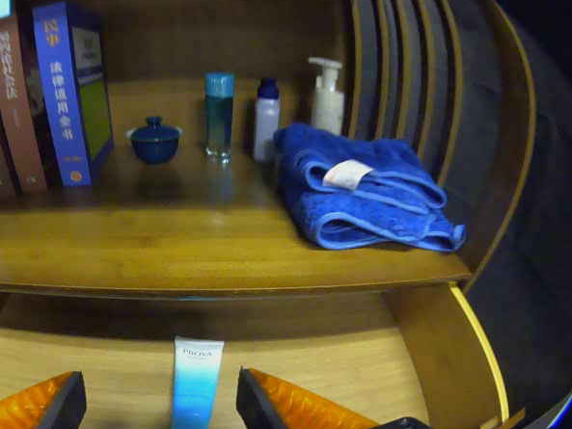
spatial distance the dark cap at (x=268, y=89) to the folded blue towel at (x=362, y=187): 224 mm
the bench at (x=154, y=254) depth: 222 mm
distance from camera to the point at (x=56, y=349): 221 mm
